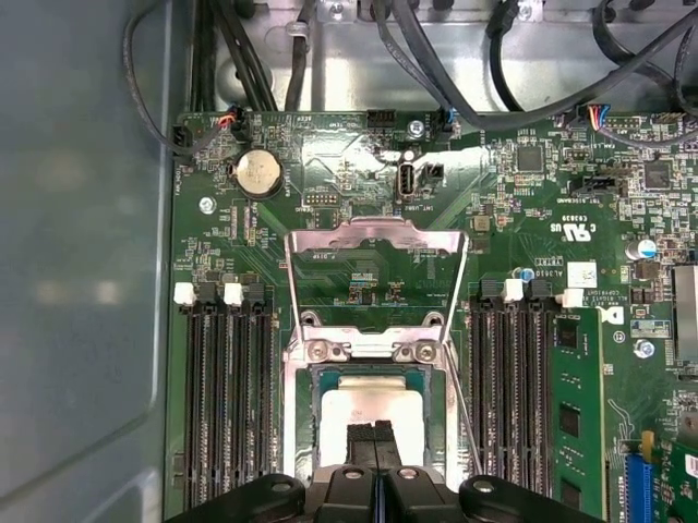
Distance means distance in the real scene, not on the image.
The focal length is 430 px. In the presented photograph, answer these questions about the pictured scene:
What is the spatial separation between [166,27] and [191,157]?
2.25 inches

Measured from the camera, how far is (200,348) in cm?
18.8

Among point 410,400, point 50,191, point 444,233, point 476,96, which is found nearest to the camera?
point 50,191

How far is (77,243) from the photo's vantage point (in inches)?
5.18

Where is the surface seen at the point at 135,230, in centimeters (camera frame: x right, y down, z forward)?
(-8.2, -1.4, 16.8)

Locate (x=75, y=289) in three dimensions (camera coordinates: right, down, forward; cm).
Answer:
(-8.3, 0.7, 13.1)

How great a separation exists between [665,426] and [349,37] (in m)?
0.233

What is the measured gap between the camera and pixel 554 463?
0.180 m

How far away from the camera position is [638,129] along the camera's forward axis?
197 mm

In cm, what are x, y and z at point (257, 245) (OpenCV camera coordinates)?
(-4.0, -0.9, 19.5)

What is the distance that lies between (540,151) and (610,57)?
1.96 inches

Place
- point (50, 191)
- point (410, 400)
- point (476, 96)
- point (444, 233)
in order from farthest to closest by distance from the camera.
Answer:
1. point (476, 96)
2. point (410, 400)
3. point (444, 233)
4. point (50, 191)

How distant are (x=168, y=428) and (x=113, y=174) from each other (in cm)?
11.0

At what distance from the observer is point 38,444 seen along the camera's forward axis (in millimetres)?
116

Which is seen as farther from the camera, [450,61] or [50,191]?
[450,61]

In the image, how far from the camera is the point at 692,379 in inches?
7.40

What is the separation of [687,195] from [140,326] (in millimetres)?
245

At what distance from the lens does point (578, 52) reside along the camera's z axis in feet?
0.699

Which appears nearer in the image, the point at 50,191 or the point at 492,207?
the point at 50,191

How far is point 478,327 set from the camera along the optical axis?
0.188 m

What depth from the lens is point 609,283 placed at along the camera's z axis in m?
0.192

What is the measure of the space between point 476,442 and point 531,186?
116 mm
